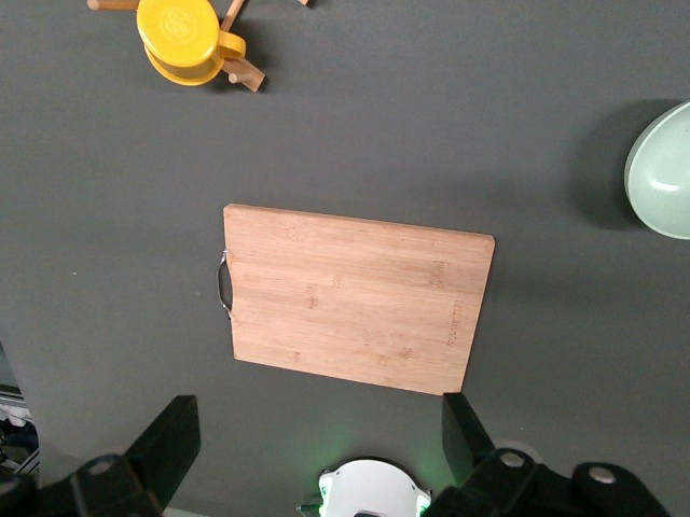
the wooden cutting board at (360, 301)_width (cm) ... 32.4
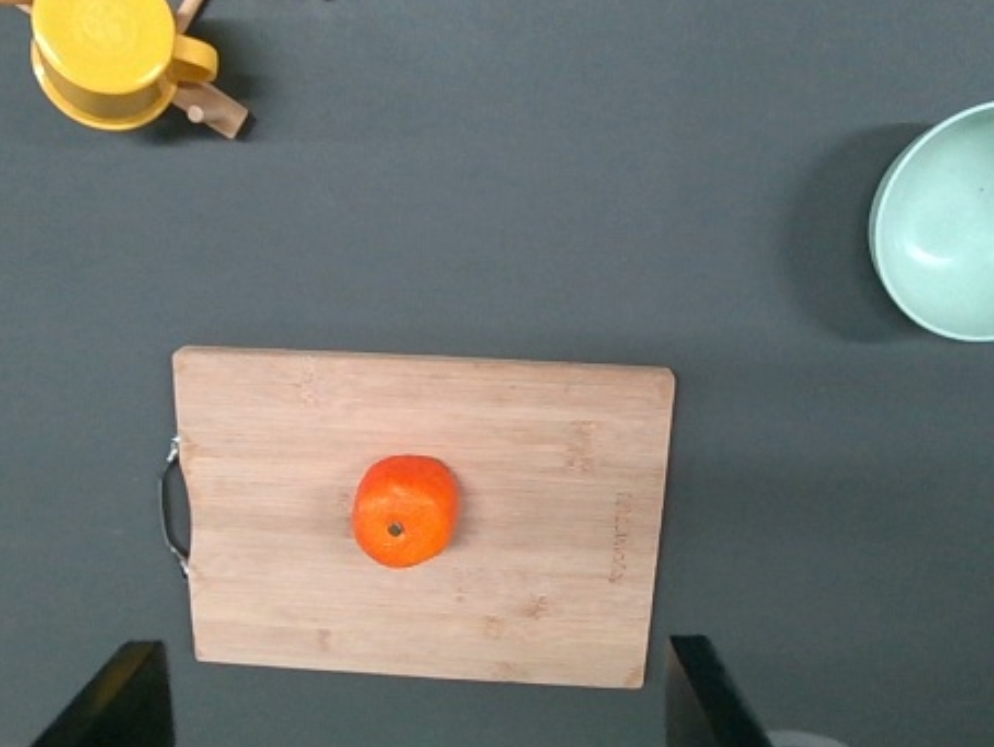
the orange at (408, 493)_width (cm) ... 6.4
